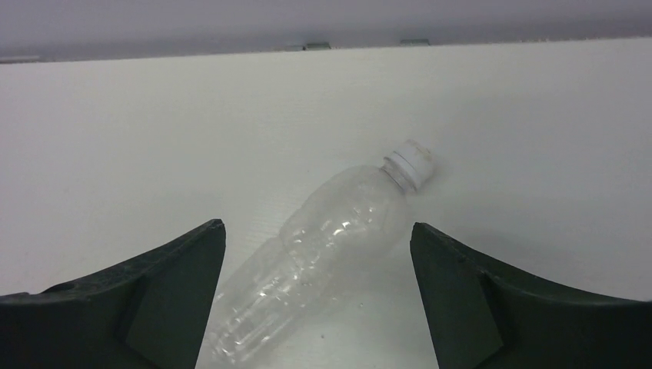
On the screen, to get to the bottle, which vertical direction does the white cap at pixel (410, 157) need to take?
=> down
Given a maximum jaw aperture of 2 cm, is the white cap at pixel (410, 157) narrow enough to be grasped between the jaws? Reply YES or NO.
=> NO.
